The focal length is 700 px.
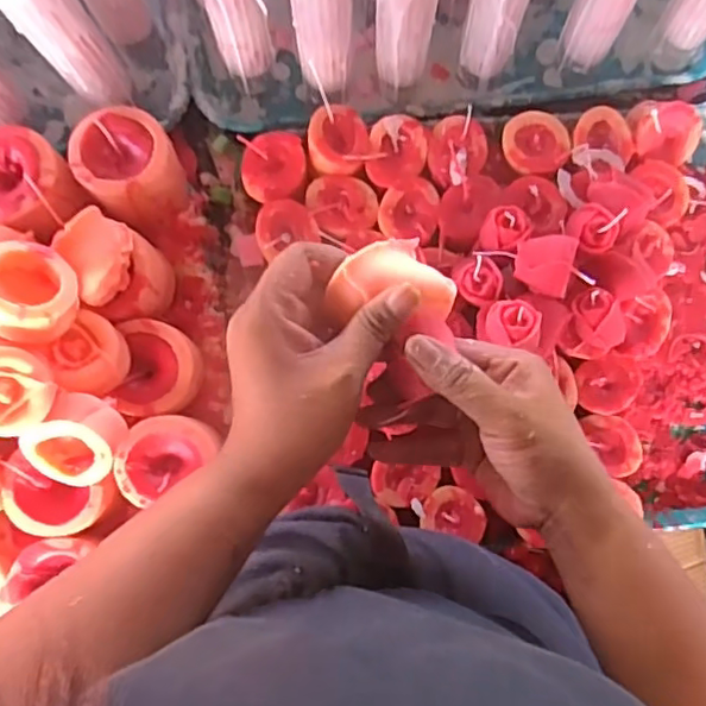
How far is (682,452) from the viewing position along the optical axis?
55.4 centimetres

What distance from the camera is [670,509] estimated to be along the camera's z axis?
544mm

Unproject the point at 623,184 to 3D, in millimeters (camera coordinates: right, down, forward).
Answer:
(198, -121, 503)

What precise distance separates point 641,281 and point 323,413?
0.972 feet

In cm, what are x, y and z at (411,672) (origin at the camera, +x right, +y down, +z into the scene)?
(1.9, 10.1, 20.9)

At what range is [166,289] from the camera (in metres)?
0.538

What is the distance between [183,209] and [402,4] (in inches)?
8.58

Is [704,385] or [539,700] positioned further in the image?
[704,385]

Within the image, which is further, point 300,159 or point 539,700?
point 300,159

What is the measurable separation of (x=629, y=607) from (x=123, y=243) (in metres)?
0.380

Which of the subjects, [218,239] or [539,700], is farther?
[218,239]

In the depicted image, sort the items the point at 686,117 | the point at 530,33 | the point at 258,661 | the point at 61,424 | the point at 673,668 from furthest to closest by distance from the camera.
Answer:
the point at 530,33 → the point at 686,117 → the point at 61,424 → the point at 673,668 → the point at 258,661

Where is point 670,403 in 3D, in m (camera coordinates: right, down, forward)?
(0.267, 0.043, 0.555)

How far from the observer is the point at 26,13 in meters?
0.457

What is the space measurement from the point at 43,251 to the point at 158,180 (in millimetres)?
109

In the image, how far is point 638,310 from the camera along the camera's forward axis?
522mm

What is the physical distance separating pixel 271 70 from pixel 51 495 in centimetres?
36.3

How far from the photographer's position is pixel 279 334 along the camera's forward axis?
31.8 centimetres

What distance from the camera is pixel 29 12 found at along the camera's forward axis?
18.01 inches

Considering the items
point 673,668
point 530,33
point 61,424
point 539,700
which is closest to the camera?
point 539,700

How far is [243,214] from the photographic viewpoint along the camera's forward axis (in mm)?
577

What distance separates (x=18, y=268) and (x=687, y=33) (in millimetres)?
511

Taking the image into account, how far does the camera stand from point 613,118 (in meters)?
0.540
